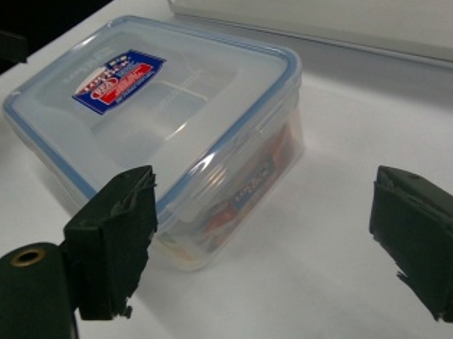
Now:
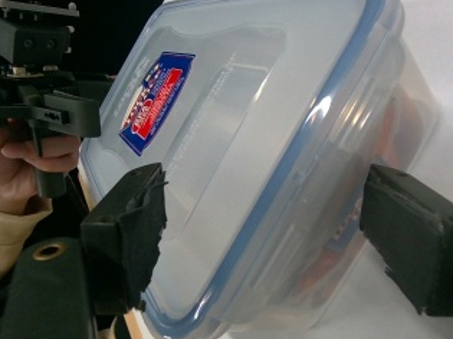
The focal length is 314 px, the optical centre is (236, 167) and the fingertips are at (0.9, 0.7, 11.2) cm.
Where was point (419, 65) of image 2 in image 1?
[301, 113]
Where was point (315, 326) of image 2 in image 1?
[204, 268]
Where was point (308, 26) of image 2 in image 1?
[252, 69]
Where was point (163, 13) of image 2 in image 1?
[128, 22]
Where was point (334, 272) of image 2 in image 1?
[228, 226]
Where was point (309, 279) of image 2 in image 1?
[215, 223]
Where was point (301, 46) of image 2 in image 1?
[246, 78]
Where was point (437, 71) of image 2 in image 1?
[307, 125]
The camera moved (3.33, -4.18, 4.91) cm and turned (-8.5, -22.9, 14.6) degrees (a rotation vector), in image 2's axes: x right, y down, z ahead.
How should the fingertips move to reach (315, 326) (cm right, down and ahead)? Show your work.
In image 1: (204, 268)
Lens distortion: small
With the camera's turn undone = (204, 268) rotated by (8.5, 22.9, -14.6) degrees = (352, 211)
Disparity in y = 211 - 326 = -115 px
Pixels from centre = 211 - 167 = 44 px
Depth = (focal length * move down - pixels from centre * move ahead) / disparity = (314 * (-4.18) - 44 * 4.91) / (-115) = (-1312.52 - 216.04) / (-115) = -1528.56 / (-115) = 13.3 cm
Right of the camera = (x - centre x) * depth / focal length = (315 - 236) * 13.3 / 314 = 3.3 cm
Down from the camera = (y - centre y) * depth / focal length = (326 - 167) * 13.3 / 314 = 6.7 cm
From the fingertips = (right, down, depth) - fingertips = (3.3, 6.7, 13.3) - (0.9, 0.7, 11.2) = (2.4, 6.0, 2.1) cm
Between the fingers? no
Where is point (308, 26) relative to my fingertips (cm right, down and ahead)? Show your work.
In image 1: (252, 69)
Lens distortion: small
With the camera's turn undone = (252, 69) rotated by (8.5, 22.9, -14.6) degrees = (354, -16)
Disparity in x = 354 - 308 = 46 px
Pixels from centre = 354 - 236 = 118 px
Depth = (focal length * move right - pixels from centre * move ahead) / disparity = (314 * 3.33 - 118 * 4.91) / 46 = (1045.62 - 579.38) / 46 = 466.24 / 46 = 10.1 cm
Right of the camera = (x - centre x) * depth / focal length = (308 - 236) * 10.1 / 314 = 2.3 cm
Down from the camera = (y - centre y) * depth / focal length = (26 - 167) * 10.1 / 314 = -4.5 cm
From the fingertips = (right, down, depth) - fingertips = (2.3, -4.5, 10.1) - (0.9, 0.7, 11.2) = (1.4, -5.2, -1.1) cm
Between the fingers? no
